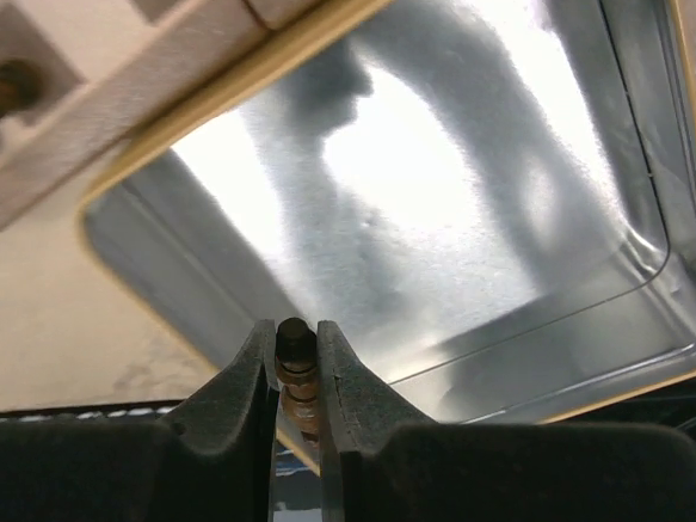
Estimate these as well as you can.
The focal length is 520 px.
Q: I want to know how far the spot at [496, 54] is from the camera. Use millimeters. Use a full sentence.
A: Along the camera's viewing axis, the spot at [496, 54] is 188 millimeters out.
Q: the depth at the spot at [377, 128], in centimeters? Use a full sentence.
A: Seen from the camera, the spot at [377, 128] lies at a depth of 20.2 centimeters.
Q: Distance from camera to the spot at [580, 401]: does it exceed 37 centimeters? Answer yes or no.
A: no
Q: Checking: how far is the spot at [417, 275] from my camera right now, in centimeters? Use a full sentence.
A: Relative to the camera, the spot at [417, 275] sits at a depth of 24.4 centimeters.
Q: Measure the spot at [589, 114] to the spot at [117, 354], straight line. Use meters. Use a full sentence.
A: From the spot at [589, 114] to the spot at [117, 354] it is 0.250 meters.
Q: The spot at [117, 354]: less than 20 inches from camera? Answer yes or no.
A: yes
